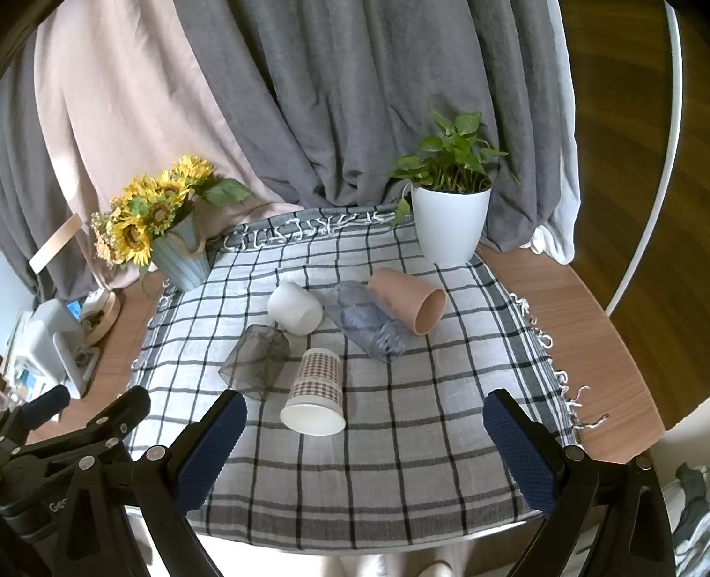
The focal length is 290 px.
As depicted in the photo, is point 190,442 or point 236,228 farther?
point 236,228

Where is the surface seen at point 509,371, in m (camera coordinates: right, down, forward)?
(0.207, 0.109, 0.336)

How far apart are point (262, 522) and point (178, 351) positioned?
0.331m

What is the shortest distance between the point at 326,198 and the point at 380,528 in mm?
612

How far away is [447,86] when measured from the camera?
39.5 cm

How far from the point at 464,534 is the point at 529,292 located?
39.7 cm

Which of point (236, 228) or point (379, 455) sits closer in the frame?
point (379, 455)

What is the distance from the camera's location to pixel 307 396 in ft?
0.932

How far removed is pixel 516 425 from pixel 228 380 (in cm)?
40.5

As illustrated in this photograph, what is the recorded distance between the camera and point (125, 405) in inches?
4.20

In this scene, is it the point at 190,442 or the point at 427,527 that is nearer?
the point at 190,442

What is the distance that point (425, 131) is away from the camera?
513 mm

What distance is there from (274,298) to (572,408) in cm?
45.3

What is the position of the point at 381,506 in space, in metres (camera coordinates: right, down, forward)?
(0.027, 0.229, 0.240)

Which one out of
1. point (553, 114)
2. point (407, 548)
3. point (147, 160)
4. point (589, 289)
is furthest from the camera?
point (147, 160)

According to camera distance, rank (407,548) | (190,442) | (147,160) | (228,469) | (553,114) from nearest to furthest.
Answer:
1. (190,442)
2. (407,548)
3. (228,469)
4. (553,114)
5. (147,160)

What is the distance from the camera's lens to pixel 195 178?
1.519ft

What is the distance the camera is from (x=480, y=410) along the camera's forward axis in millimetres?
305

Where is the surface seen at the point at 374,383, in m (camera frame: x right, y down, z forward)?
(0.026, 0.123, 0.359)

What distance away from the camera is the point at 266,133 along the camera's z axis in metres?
0.482

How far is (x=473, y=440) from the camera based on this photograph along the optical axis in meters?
0.280

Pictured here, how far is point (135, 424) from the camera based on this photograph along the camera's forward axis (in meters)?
0.108

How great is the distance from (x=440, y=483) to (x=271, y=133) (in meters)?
0.614
